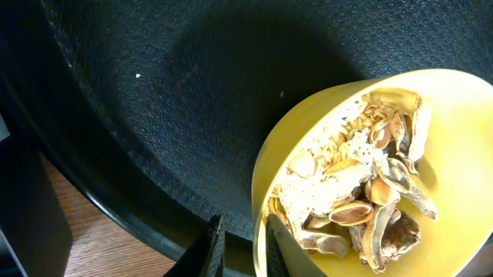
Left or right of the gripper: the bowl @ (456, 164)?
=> The answer is right.
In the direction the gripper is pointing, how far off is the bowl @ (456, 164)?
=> About 0.030 m.
